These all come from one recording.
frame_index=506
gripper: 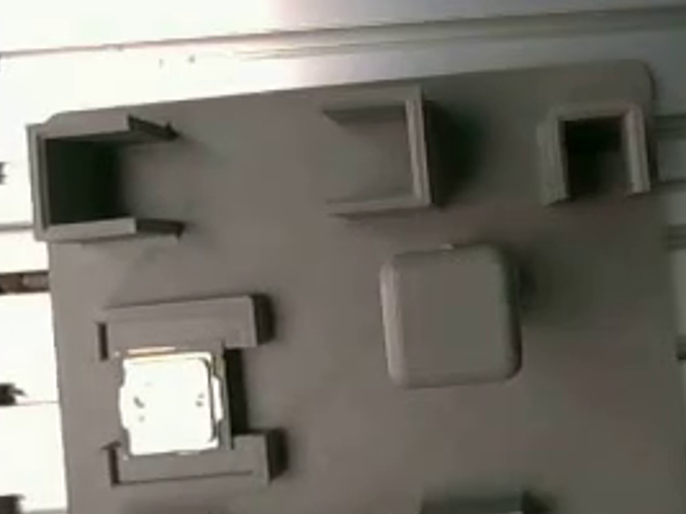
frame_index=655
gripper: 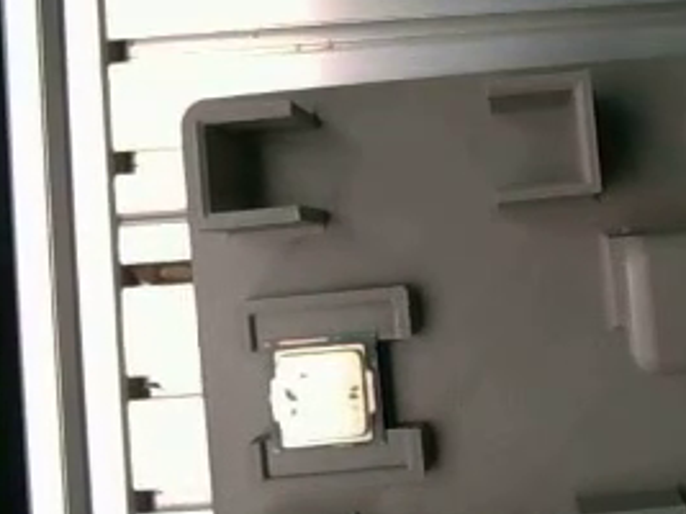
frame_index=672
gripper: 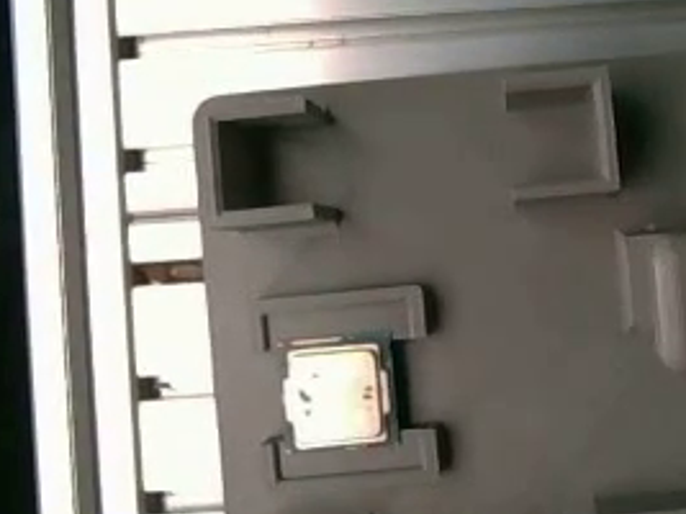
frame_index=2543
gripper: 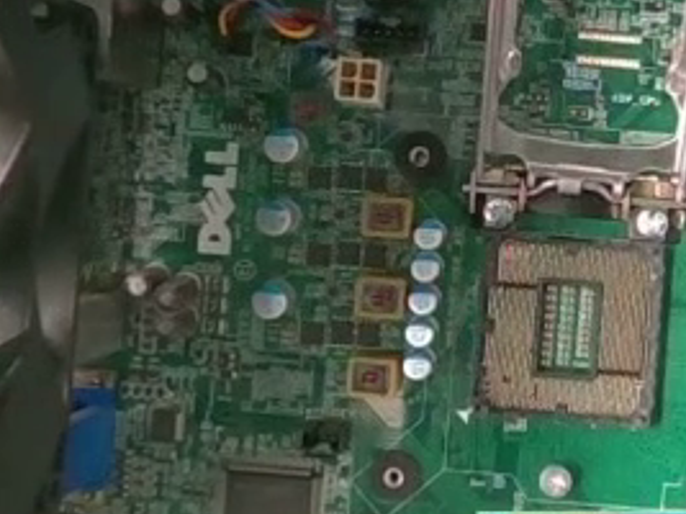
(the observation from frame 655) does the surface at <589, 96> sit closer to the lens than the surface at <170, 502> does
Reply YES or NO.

YES

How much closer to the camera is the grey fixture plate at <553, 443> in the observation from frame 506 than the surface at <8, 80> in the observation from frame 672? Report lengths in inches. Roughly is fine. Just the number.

36

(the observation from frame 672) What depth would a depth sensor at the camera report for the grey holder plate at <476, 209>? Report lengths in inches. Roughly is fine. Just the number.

14

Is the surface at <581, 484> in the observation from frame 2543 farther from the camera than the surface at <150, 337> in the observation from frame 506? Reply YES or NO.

NO

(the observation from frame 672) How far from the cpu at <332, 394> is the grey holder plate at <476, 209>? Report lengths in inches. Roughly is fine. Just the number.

3

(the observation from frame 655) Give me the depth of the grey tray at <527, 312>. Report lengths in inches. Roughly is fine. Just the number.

14

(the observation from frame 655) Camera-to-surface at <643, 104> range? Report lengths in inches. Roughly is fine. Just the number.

13

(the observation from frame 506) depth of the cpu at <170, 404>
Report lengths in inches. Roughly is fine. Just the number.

14

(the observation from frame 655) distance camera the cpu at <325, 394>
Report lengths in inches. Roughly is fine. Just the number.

14

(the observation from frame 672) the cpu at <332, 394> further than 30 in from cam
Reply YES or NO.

NO

